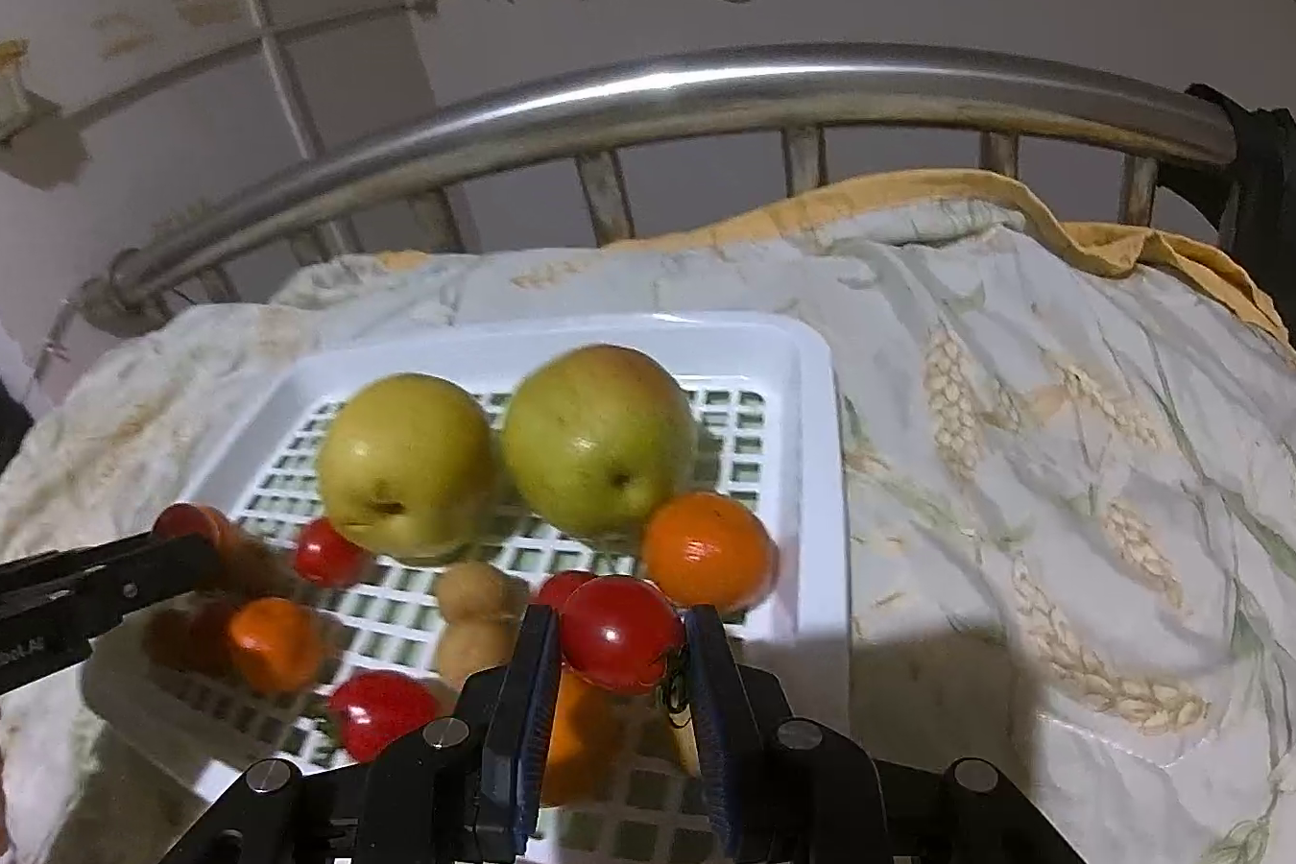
The physical width of the smaller tomato comes out to 2.4 centimeters.
The camera sees the smaller tomato at a depth of 11.3 centimeters.
